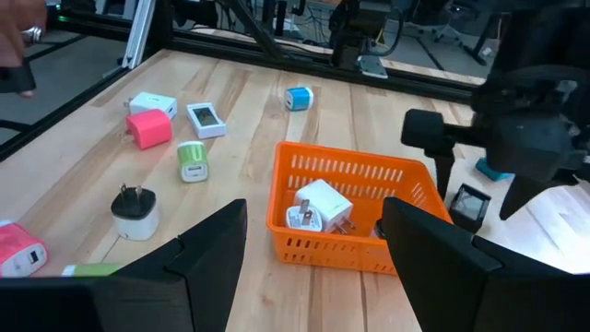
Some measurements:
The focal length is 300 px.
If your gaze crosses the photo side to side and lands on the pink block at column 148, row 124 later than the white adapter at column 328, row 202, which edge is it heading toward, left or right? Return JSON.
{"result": "left"}
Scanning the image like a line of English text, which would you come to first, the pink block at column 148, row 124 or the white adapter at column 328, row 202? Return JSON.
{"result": "the pink block"}
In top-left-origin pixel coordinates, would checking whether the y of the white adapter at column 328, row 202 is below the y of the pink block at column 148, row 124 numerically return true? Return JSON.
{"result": "no"}
